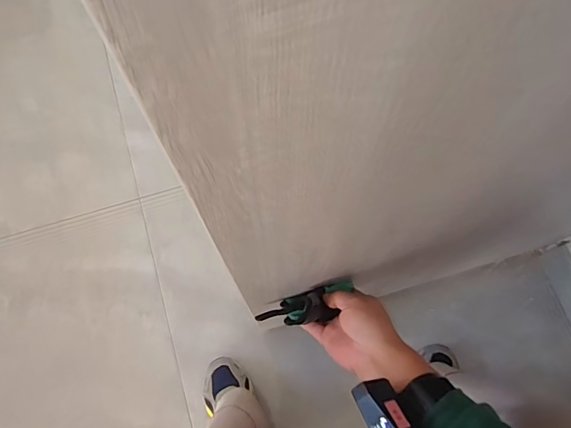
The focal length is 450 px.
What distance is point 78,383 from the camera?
841 mm

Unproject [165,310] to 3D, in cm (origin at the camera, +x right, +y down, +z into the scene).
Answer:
(-24.8, 19.9, 90.0)

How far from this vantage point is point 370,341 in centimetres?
45.0

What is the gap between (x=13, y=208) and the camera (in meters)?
0.959

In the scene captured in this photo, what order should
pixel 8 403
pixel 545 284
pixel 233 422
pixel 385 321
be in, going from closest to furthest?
pixel 385 321 < pixel 233 422 < pixel 8 403 < pixel 545 284

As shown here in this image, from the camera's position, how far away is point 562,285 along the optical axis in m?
0.908

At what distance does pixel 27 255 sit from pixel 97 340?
240 mm

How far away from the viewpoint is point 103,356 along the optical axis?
86.8 centimetres

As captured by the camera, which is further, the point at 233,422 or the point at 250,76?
the point at 250,76

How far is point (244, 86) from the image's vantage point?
0.870 meters

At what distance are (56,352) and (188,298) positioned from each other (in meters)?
0.282

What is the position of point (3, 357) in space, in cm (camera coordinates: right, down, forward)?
(-56.3, 28.7, 85.0)

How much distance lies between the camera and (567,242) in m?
0.876

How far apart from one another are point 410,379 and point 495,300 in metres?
0.594

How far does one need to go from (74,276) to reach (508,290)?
0.896 metres

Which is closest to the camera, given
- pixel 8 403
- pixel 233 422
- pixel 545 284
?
pixel 233 422

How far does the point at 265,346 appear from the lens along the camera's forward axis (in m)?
0.907

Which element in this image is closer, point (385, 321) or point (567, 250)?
point (385, 321)

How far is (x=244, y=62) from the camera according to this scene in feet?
2.808

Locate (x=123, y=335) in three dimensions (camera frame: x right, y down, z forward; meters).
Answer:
(-0.330, 0.248, 0.882)

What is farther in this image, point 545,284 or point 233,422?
point 545,284

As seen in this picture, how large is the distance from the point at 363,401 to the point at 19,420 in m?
0.755

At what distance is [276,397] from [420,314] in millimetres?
329
